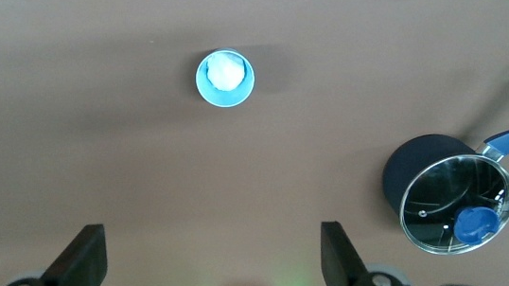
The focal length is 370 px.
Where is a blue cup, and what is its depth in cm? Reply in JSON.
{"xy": [219, 98], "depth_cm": 54.7}
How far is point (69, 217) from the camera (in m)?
0.638
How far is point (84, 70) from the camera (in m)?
0.559
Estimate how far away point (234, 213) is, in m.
0.640
